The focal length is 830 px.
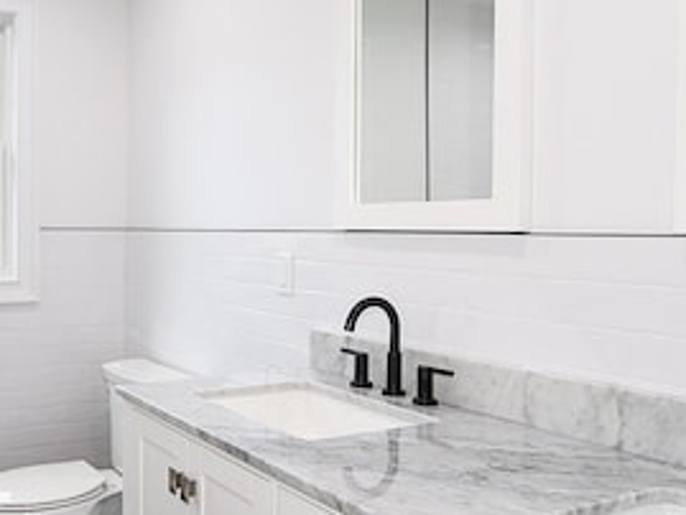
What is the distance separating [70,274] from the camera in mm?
3311

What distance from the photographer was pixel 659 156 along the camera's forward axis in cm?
154

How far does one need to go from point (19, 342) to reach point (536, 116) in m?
2.30

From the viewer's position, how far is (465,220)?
6.09 ft

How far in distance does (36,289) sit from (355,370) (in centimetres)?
171

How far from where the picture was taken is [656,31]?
60.4 inches

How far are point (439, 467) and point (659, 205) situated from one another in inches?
23.5

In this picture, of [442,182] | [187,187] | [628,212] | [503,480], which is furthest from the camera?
[187,187]

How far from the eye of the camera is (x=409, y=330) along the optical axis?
203cm

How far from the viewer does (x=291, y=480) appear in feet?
4.36

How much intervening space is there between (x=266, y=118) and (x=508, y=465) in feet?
4.78

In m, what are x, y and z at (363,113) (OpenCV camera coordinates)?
(0.04, -0.37, 2.15)

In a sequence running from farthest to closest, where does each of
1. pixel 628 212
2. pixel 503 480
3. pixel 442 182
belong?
pixel 442 182 → pixel 628 212 → pixel 503 480

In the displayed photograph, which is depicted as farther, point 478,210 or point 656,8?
point 478,210

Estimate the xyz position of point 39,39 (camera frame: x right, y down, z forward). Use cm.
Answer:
(-123, -89, 321)

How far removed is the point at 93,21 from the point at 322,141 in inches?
62.4

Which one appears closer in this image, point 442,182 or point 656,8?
point 656,8

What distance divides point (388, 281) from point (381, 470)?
784 mm

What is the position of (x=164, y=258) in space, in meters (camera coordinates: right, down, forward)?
(-0.70, 0.01, 3.14)

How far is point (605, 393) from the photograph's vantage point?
1.57m

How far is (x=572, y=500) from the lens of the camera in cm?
123

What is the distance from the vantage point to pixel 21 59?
3.16 meters
